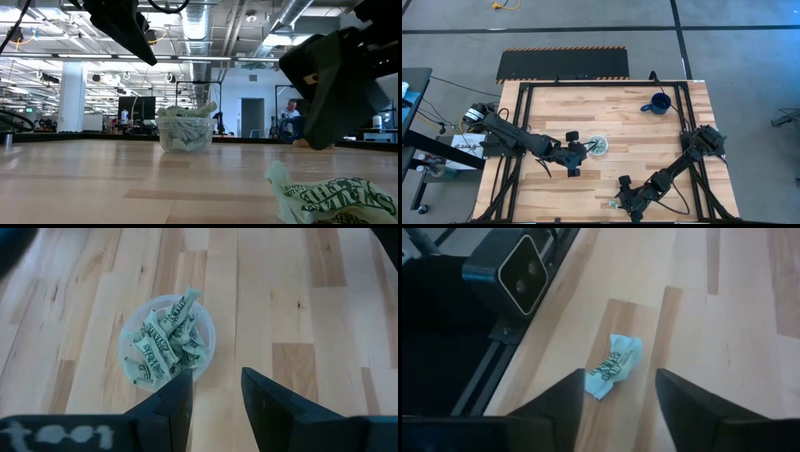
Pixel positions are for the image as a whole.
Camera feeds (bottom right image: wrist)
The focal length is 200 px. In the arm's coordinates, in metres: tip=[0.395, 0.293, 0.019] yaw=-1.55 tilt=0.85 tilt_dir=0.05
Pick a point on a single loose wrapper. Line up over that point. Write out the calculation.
Single loose wrapper: pixel (613, 367)
Where the gripper would land: (619, 390)
Offset right in the picture ≈ -0.004 m
Offset up in the picture ≈ 0.011 m
Picture right, in the arm's axes = (cos(yaw), sin(yaw)) = (cos(-1.55), sin(-1.55)) = (0.021, -1.000)
Picture up, in the arm's axes = (-sin(yaw), cos(yaw)) = (1.000, 0.021)
Move = offset right × picture right + offset up × picture up = -0.004 × (0.021, -1.000) + 0.011 × (1.000, 0.021) = (0.011, 0.004) m
Goal = tip + move = (0.395, 0.293) + (0.011, 0.004) = (0.406, 0.297) m
Length of the move = √(0.011² + 0.004²) = 0.012 m
Already lined up (within 0.02 m)? 0.012 < 0.02, so yes
